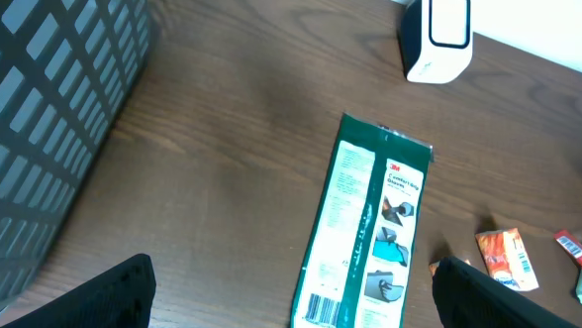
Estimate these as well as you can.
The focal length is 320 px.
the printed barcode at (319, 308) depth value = 0.366 metres
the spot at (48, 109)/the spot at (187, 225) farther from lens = the spot at (187, 225)
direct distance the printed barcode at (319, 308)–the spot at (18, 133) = 0.319 metres
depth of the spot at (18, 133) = 0.197 metres
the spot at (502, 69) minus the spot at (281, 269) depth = 0.184 metres
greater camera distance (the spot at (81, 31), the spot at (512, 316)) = the spot at (81, 31)
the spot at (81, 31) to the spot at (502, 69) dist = 0.629 metres
